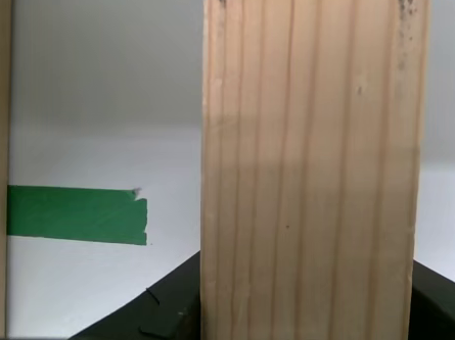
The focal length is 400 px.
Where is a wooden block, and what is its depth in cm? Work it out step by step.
Location: (314, 62)
Edges: (203, 203), (415, 206)
Size in pixels = √((415 - 203)² + (206 - 203)²) = 212 px
Physical size ≈ 3.8 cm
Distance = focal length × physical size / size in pixels = 400 × 3.8 / 212 = 7.2 cm
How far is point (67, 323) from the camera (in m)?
0.20
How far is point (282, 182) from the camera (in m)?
0.07
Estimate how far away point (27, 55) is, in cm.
19.5
